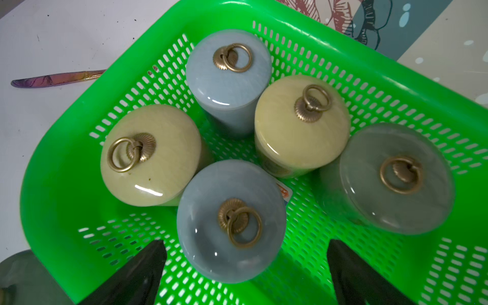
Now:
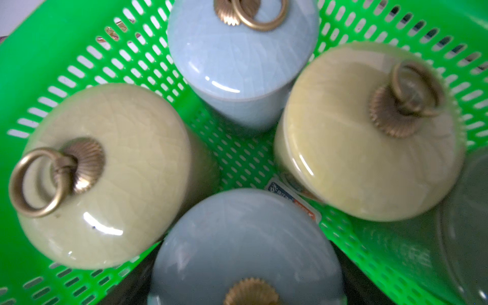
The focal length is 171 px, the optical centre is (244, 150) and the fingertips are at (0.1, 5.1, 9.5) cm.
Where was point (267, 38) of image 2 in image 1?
[242, 76]
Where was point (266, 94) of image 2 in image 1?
[243, 105]
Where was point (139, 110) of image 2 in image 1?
[172, 119]
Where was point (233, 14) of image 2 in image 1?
[223, 64]
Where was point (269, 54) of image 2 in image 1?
[244, 83]
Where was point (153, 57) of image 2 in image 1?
[172, 86]
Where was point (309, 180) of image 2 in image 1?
[270, 151]
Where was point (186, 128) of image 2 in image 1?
[197, 128]
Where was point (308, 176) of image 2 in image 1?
[268, 148]
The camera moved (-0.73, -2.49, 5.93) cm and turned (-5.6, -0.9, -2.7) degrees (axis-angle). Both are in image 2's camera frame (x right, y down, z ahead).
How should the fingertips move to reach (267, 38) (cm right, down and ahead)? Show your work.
Match in image 1: (242, 76)
Lens distortion: small, but non-square pixels can throw off triangulation
Depth ≈ 7.8 cm
Right of the camera ≈ 1.1 cm
Down from the camera ≈ -4.8 cm
From the fingertips = (right, down, depth) - fingertips = (1.1, -4.8, 7.8) - (0.1, 5.1, 9.5) = (1.0, -9.9, -1.7) cm
Between the fingers? no
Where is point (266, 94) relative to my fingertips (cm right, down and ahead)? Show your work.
Match in image 1: (243, 105)
Lens distortion: small
Corrected for the turn = (243, 105) rotated by (5.6, 0.9, 2.7) degrees = (248, 87)
Disparity in x = 248 - 266 = -18 px
Pixels from centre = 248 - 244 = 4 px
Depth = (focal length · move right - pixels from centre · move ahead) / disparity = (171 · (-0.73) - 4 · 5.93) / (-18) = (-124.83 - 23.72) / (-18) = -148.55 / (-18) = 8.3 cm
Right of the camera ≈ 1.1 cm
Down from the camera ≈ -2.5 cm
From the fingertips = (right, down, depth) - fingertips = (1.1, -2.5, 8.3) - (0.1, 5.1, 9.5) = (1.0, -7.6, -1.2) cm
Between the fingers? no
